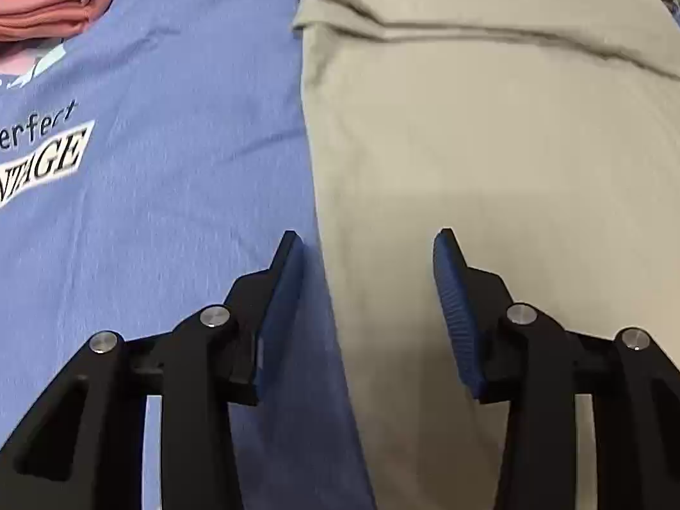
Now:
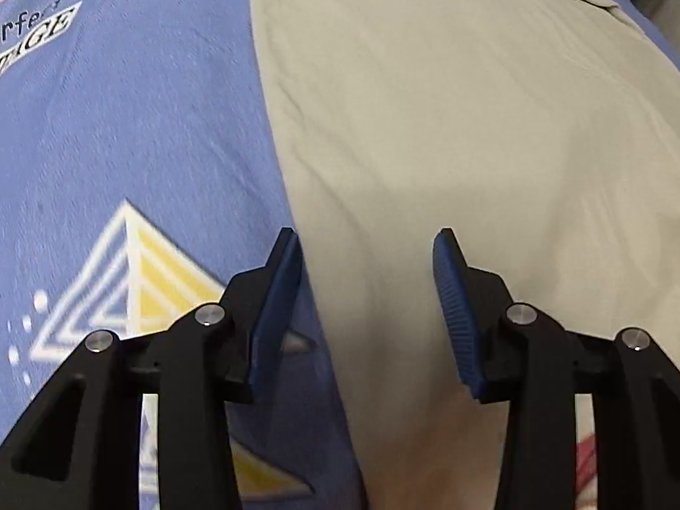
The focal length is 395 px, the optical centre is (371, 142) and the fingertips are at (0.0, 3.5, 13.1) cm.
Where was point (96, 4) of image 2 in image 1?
[108, 141]
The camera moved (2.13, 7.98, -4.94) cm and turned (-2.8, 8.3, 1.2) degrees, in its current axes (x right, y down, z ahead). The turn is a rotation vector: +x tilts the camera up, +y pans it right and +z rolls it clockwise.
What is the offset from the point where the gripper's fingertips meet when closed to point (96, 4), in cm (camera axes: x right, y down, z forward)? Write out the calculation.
Same point in image 1: (108, 141)
Lens distortion: too large to triangulate
Depth by eye ≈ 18.8 cm
Right of the camera ≈ -16.8 cm
Down from the camera ≈ -8.4 cm
Offset = (right, down, depth) − fingertips = (-16.8, -8.4, 18.8) − (0.0, 3.5, 13.1) = (-16.8, -11.9, 5.7) cm
Would closing now pinch that exact spot? no
